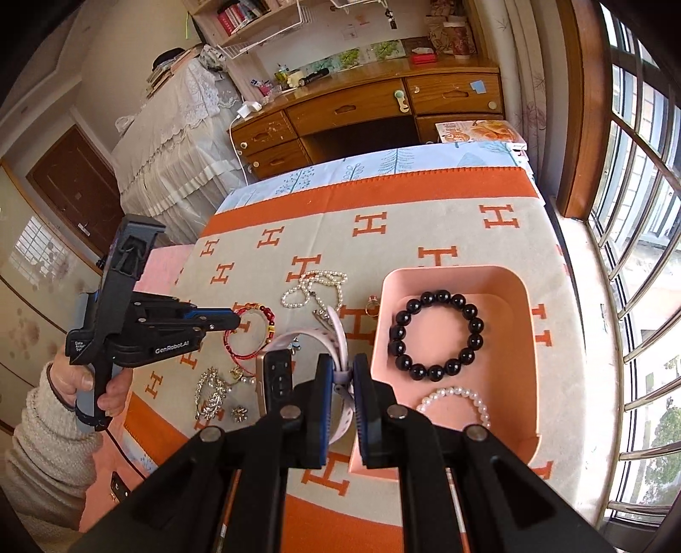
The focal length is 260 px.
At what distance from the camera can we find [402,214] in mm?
332

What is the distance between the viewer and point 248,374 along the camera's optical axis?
285 mm

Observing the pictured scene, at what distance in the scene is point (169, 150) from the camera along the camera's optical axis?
1.087 m

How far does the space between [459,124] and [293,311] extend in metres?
0.733

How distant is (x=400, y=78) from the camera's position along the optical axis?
63.7 cm

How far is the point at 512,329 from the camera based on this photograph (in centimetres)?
20.1

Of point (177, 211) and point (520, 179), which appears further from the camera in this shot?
point (177, 211)

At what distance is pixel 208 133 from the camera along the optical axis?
1017 millimetres

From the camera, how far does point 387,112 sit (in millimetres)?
772

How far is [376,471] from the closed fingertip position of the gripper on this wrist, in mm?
98

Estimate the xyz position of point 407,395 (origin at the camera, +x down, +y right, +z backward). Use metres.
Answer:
(0.089, 0.058, -0.209)

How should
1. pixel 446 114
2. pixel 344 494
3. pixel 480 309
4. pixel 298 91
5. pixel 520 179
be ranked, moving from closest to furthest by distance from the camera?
pixel 344 494, pixel 480 309, pixel 520 179, pixel 446 114, pixel 298 91

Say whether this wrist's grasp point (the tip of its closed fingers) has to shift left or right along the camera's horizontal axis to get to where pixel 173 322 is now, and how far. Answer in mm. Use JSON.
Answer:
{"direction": "left", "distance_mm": 143}

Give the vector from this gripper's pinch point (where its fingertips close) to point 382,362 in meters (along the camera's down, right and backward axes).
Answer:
(0.023, 0.034, -0.088)

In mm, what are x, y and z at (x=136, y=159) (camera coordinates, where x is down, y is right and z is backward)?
(-970, -1487, -1256)

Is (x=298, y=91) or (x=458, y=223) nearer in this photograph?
(x=458, y=223)

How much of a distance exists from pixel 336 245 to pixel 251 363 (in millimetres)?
188

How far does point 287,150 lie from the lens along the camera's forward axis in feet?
3.386

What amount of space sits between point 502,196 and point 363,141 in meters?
0.867

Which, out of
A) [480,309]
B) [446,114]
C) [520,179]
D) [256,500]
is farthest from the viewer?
[446,114]

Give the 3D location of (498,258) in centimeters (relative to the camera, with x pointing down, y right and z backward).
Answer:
(-3.8, 17.2, -24.6)

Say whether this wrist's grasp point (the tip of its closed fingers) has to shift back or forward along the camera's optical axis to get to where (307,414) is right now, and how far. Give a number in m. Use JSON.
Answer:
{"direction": "back", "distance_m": 0.053}

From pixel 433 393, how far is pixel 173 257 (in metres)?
1.011

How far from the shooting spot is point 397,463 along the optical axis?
61 millimetres

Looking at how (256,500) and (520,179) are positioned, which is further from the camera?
(520,179)

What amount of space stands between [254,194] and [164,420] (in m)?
0.497

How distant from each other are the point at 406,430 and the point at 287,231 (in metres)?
0.383
